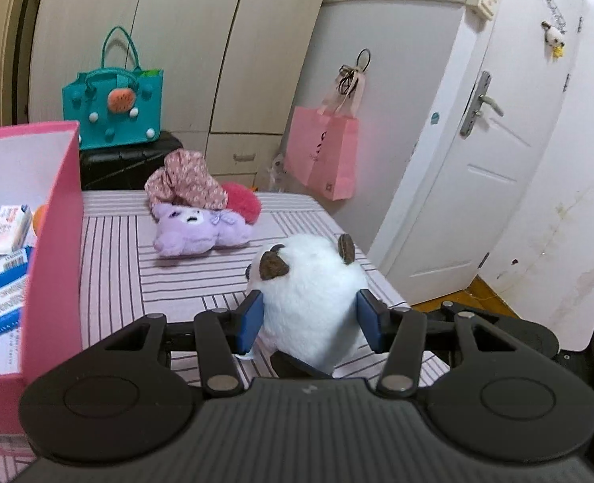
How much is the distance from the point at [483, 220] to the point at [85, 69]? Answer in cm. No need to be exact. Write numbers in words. one hundred sixty centimetres
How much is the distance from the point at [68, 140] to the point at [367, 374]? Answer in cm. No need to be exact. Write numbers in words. thirty-seven centimetres
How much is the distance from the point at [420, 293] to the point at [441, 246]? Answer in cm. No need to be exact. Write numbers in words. twenty-eight centimetres
